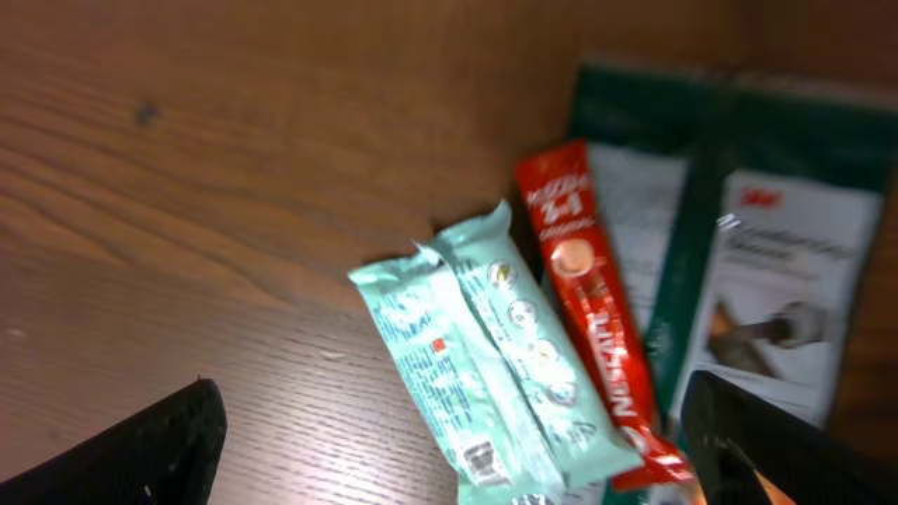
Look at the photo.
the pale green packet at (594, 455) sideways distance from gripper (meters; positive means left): -0.063
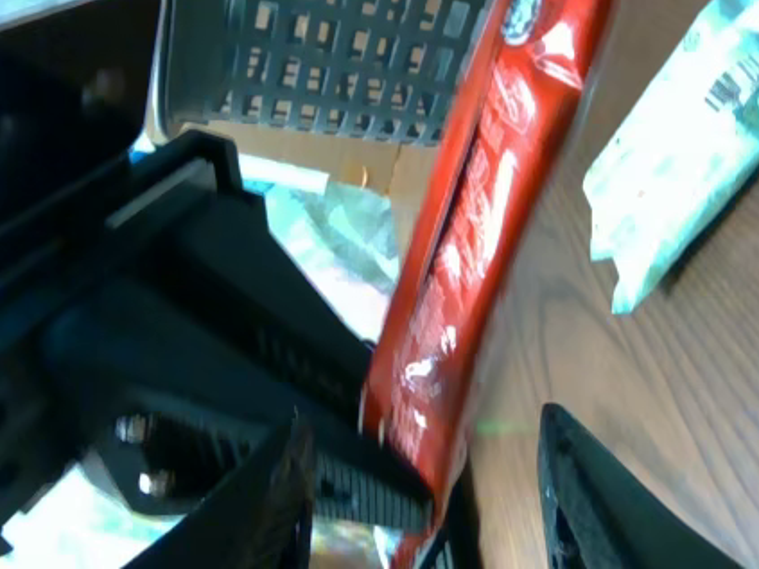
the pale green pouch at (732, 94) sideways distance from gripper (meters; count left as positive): -0.120
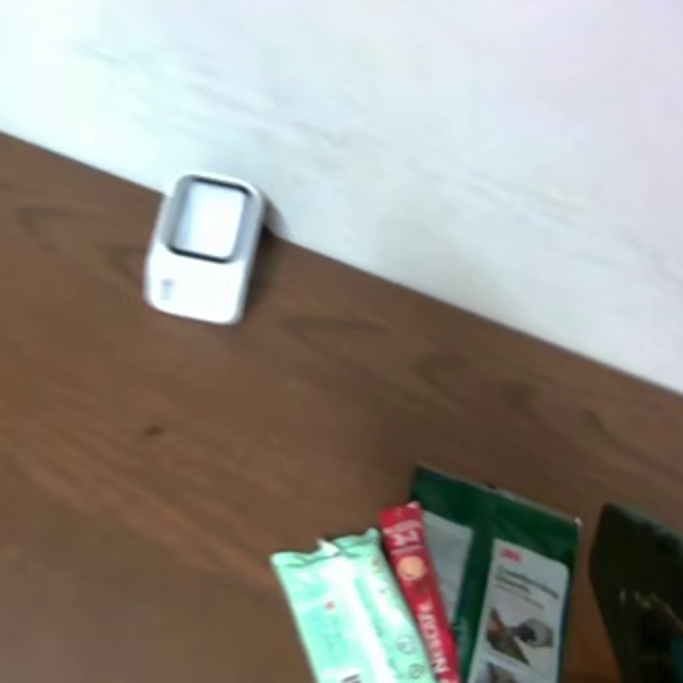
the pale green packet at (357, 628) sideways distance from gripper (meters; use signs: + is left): -0.060
